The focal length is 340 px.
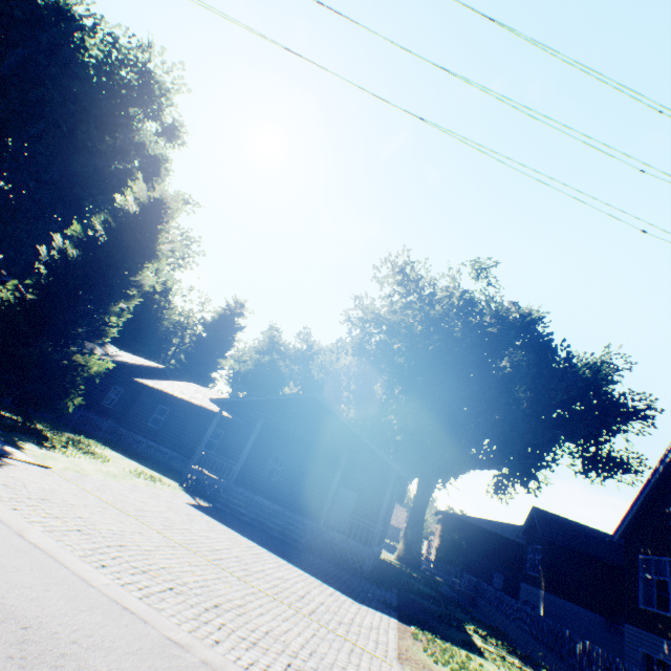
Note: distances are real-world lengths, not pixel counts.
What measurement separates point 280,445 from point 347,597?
524 inches

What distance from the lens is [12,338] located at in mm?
14453

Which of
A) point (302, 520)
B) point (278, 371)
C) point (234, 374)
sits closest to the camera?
point (302, 520)

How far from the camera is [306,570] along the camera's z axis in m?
10.8

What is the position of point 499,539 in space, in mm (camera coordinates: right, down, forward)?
(21641, 26896, 44250)

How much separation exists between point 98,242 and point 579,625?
37.3 meters

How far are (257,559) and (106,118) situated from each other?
34.2m

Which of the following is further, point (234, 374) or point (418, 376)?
point (234, 374)

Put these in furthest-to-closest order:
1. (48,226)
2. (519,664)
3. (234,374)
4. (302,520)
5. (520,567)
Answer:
(234,374), (520,567), (48,226), (302,520), (519,664)

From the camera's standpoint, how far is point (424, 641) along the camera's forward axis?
348 inches

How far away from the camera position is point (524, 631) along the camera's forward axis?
19141 millimetres

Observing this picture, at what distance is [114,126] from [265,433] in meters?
30.7

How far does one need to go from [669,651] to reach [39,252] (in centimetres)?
5164

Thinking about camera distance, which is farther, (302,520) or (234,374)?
(234,374)

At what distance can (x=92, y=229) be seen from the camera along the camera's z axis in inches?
623

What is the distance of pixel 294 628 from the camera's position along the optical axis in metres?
5.82

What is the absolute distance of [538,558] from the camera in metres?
28.6

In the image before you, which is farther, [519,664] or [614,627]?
[614,627]

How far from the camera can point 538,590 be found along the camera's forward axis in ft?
80.4

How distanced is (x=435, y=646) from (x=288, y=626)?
546 centimetres

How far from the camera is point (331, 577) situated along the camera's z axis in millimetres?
11539

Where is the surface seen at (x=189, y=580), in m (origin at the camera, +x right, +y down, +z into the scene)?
(-2.53, 4.24, 5.81)

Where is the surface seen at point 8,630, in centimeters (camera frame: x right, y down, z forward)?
(-301, 272, 309)
